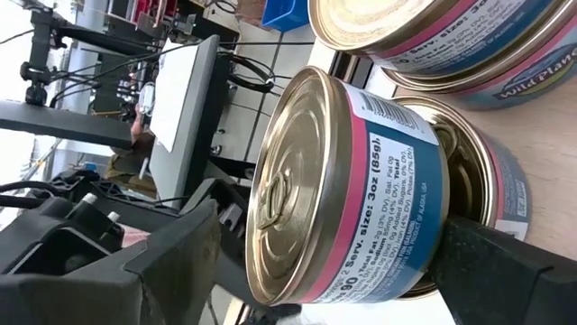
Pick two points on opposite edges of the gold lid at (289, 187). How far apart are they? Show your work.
Real size: about 8.3 cm
Endpoints: (259, 300), (321, 71)
Size in the image = sqrt((321 - 259)^2 + (300 - 71)^2) = 237 px
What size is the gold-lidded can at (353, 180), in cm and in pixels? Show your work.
Real size: about 6.9 cm
Endpoints: (319, 301), (377, 97)
Size in the image = sqrt((377 - 319)^2 + (301 - 97)^2) = 212 px
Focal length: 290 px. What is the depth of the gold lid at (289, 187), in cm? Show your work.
Distance = focal length * real size / size in the image = 290 * 8.3 / 237 = 10.2 cm
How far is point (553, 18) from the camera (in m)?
0.093
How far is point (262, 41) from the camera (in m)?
2.860
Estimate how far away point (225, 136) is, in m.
3.011
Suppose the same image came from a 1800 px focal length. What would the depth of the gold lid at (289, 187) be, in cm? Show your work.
Distance = focal length * real size / size in the image = 1800 * 8.3 / 237 = 63.0 cm
